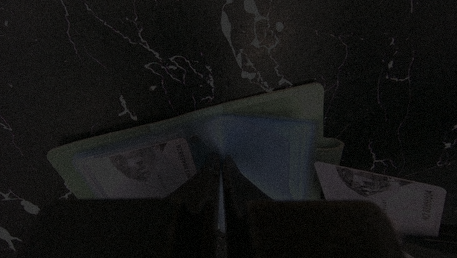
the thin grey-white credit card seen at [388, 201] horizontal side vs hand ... Right.
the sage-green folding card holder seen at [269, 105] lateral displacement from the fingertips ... Right by 28 millimeters.
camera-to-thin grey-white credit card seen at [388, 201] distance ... 114 millimeters.
